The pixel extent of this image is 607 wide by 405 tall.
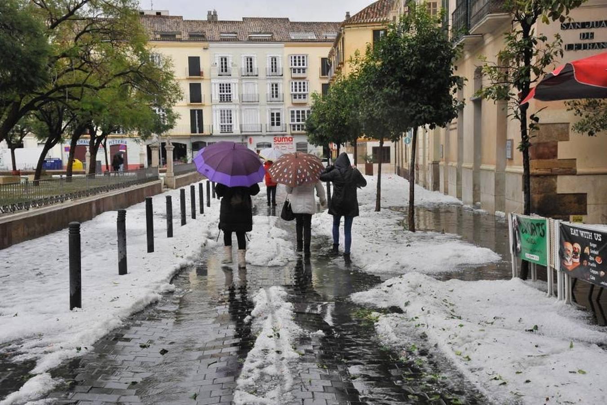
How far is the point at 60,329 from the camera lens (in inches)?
251

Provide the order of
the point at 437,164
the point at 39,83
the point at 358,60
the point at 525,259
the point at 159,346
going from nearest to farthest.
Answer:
the point at 159,346, the point at 525,259, the point at 39,83, the point at 358,60, the point at 437,164

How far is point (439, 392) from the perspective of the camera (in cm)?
470

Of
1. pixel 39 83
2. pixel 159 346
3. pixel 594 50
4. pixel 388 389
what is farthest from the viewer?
pixel 39 83

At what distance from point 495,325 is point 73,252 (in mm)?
4638

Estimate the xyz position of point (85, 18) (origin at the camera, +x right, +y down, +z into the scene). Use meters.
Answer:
(-7.63, -6.41, 22.50)

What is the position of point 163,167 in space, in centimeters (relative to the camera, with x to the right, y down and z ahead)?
(-1163, -293, 5359)

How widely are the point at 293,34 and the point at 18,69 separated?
200 feet

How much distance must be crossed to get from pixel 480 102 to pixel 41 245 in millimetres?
13720

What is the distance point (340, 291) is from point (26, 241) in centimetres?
799

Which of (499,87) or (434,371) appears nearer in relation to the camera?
(434,371)

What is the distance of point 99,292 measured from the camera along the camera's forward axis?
26.8 feet

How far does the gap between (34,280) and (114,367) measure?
460 centimetres

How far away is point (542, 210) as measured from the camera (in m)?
14.3

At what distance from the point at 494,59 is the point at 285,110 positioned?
184 ft

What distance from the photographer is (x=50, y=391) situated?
187 inches

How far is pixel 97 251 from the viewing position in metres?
12.2

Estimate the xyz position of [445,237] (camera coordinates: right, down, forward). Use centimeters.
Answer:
(291, 72, 1323)

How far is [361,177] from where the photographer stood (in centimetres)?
1119

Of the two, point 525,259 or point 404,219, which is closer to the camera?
point 525,259

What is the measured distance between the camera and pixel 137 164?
68.2 metres

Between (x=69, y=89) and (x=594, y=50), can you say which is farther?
(x=69, y=89)

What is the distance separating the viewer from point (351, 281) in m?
8.94
